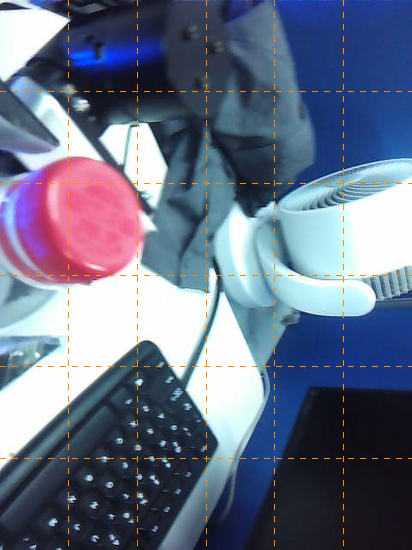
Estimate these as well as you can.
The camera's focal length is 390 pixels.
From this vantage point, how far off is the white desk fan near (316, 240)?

In camera coordinates, the white desk fan near (316, 240) has a depth of 0.492 metres.

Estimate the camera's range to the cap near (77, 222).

Looking through the camera, the cap near (77, 222) is about 0.085 metres away.

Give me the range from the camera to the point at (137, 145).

In this image, the depth of the point at (137, 145) is roughly 0.428 metres.

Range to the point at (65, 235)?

The camera is separated from the point at (65, 235) by 0.082 metres.

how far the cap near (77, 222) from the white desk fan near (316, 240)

distance from the cap near (77, 222) to the white desk fan near (316, 240) is roughly 0.441 metres

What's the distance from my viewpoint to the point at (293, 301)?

From the lens, the point at (293, 301) is about 0.547 metres away.

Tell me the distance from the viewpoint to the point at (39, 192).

The camera sees the point at (39, 192) at a depth of 0.081 metres.

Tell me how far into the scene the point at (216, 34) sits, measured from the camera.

Measured from the camera, the point at (216, 34) is 0.210 metres away.

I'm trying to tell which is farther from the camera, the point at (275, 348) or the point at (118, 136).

For the point at (275, 348) versus the point at (118, 136), the deeper object is the point at (275, 348).

